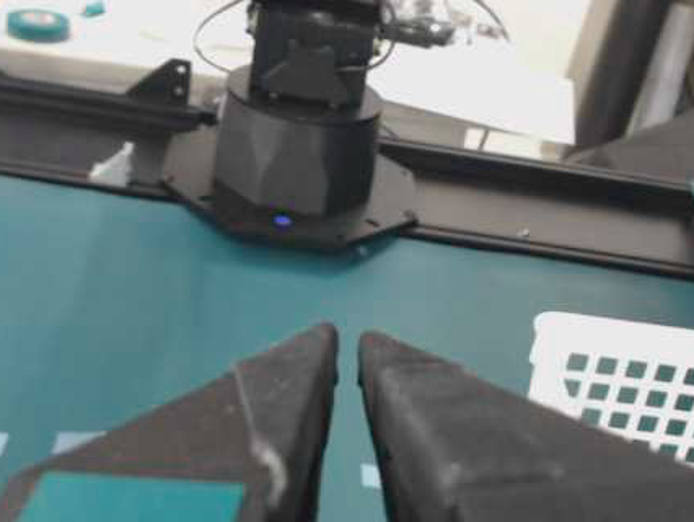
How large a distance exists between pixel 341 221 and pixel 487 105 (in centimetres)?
58.0

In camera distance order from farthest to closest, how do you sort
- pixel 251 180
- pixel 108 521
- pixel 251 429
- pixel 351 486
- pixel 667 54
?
pixel 667 54
pixel 251 180
pixel 351 486
pixel 251 429
pixel 108 521

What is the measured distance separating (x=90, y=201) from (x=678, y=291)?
1.531ft

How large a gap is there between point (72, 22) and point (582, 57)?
6.399ft

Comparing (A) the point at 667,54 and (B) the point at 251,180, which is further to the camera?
(A) the point at 667,54

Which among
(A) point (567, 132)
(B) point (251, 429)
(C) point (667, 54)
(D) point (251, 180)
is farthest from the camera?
(C) point (667, 54)

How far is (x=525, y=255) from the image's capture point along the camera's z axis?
2.787 ft

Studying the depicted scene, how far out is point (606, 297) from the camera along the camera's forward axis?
815 mm

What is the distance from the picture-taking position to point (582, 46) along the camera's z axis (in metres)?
2.996

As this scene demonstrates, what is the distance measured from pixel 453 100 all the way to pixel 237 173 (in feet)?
1.878

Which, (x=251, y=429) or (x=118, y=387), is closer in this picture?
(x=251, y=429)

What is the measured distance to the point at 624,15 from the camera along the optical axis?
2.795 meters

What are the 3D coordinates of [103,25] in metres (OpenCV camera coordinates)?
(-0.307, -0.297, 1.349)

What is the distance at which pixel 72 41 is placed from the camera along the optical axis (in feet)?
4.195

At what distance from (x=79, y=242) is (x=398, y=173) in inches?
11.05

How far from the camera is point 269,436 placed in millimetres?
101

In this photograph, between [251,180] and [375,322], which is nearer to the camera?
[375,322]

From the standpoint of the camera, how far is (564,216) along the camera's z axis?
0.940 m

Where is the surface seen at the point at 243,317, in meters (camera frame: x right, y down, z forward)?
(-0.069, 0.037, 0.703)

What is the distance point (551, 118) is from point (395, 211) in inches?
22.06

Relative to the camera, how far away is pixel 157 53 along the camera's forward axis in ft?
4.245

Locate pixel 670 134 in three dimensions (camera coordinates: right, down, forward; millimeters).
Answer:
(630, -246, 2079)

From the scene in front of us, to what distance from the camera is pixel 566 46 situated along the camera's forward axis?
119.43 inches
